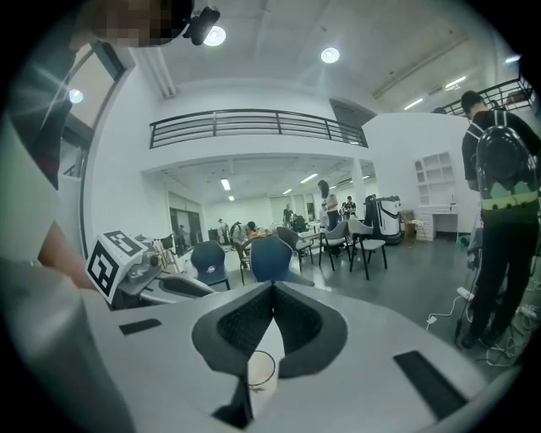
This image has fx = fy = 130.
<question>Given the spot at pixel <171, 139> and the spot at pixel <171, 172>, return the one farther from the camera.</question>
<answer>It's the spot at pixel <171, 172>.</answer>
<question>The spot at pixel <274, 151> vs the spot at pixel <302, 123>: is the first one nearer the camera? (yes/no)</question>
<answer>Yes</answer>
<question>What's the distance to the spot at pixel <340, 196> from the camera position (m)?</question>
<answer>The spot at pixel <340, 196> sits about 8.49 m away.</answer>
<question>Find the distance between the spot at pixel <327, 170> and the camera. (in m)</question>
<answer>5.29 m from the camera.</answer>
